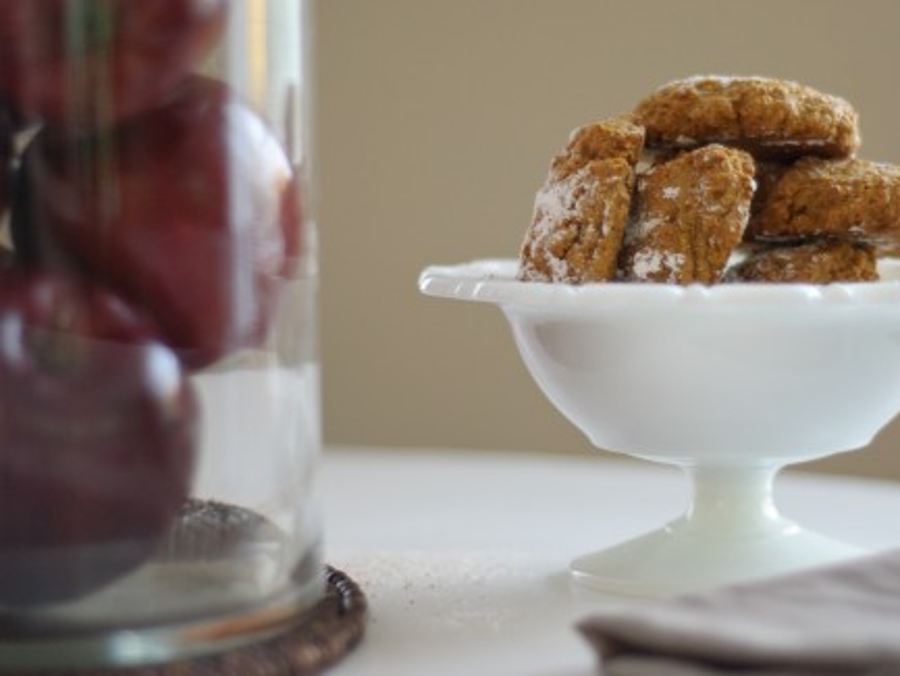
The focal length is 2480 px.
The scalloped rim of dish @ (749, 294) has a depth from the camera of 718 mm.
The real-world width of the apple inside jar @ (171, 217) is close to 74 mm.
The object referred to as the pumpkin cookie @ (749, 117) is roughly 74 mm long.
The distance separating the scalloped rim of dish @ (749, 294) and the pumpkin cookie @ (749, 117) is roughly 113 mm.
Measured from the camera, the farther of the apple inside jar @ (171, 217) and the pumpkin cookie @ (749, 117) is the pumpkin cookie.
